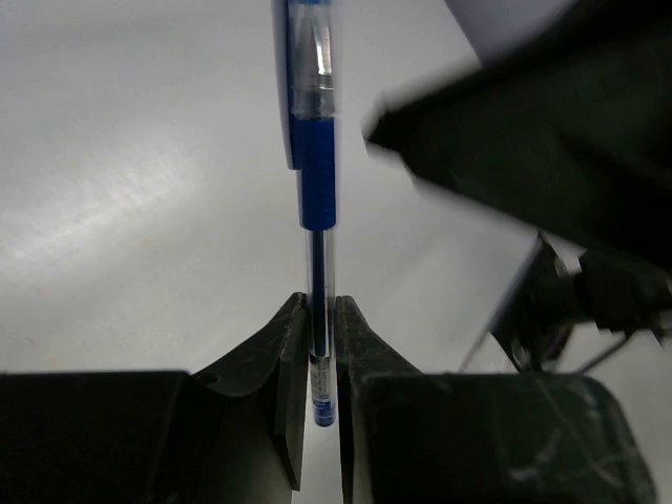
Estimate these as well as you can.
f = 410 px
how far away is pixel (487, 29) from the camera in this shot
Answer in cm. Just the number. 63.7
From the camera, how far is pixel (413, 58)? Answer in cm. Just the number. 50.7
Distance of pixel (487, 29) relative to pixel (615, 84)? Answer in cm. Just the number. 65.6
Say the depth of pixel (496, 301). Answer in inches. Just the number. 18.2
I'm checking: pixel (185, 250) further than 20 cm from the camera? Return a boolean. true
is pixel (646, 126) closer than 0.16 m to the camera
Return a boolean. true
